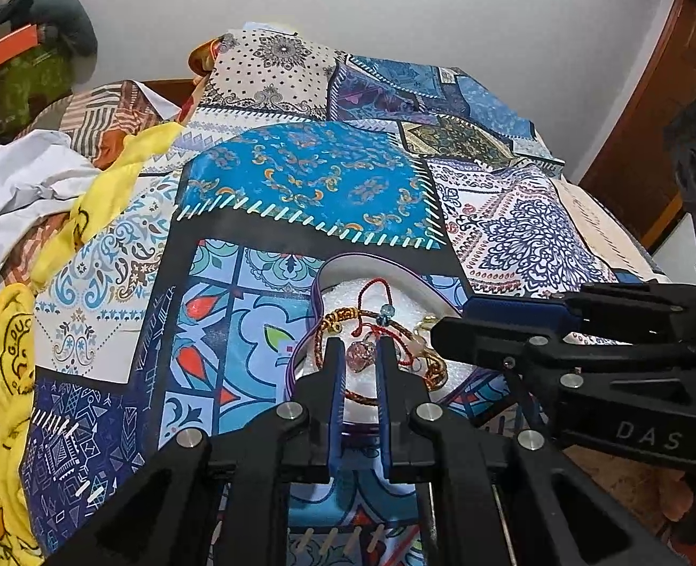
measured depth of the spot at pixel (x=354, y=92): 56 centimeters
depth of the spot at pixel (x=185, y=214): 22 centimeters
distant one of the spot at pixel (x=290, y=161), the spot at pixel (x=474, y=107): The spot at pixel (x=474, y=107)
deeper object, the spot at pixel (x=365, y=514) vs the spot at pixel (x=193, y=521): The spot at pixel (x=365, y=514)
